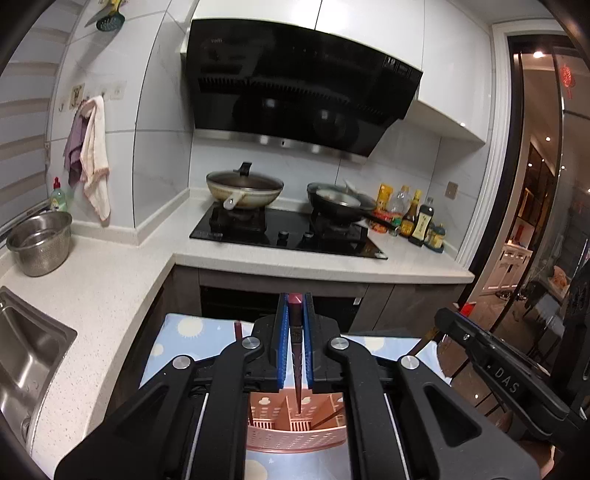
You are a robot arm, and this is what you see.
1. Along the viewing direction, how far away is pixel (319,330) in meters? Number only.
0.090
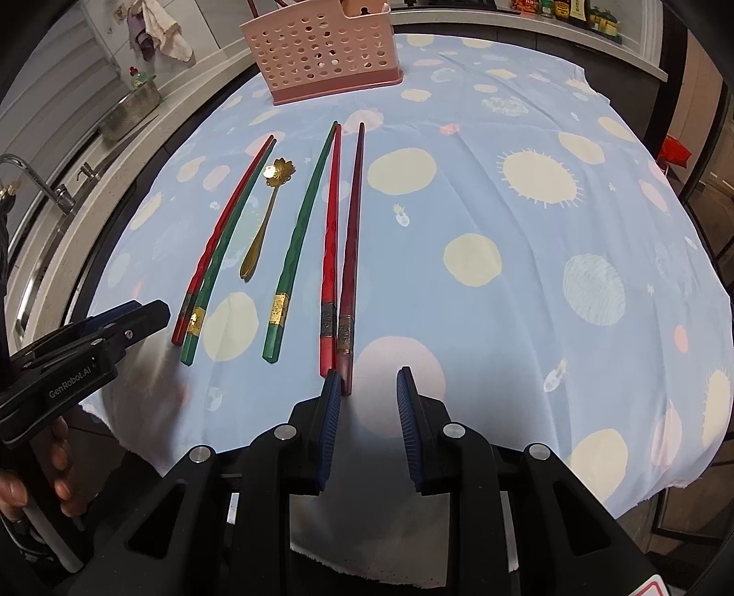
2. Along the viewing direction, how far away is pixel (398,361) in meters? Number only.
0.133
